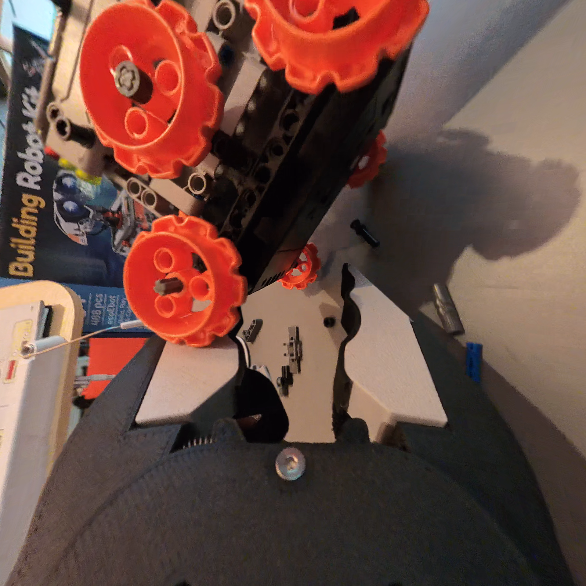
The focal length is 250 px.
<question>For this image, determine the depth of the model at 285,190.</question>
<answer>approximately 8.5 cm</answer>
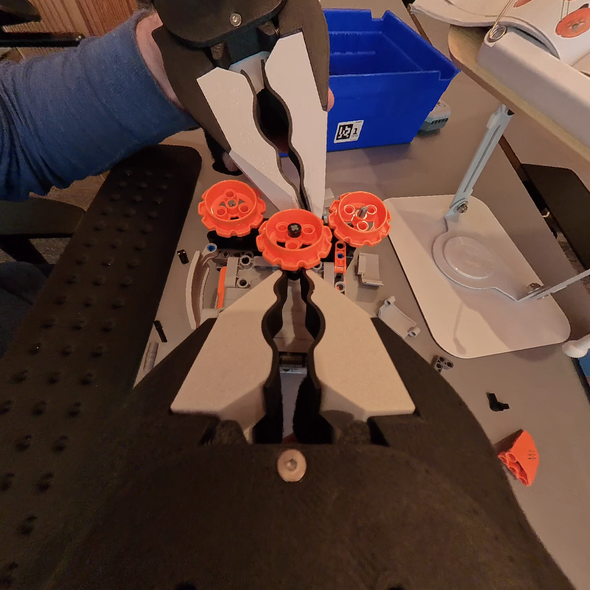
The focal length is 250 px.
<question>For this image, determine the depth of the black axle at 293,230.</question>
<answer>approximately 12.9 cm</answer>
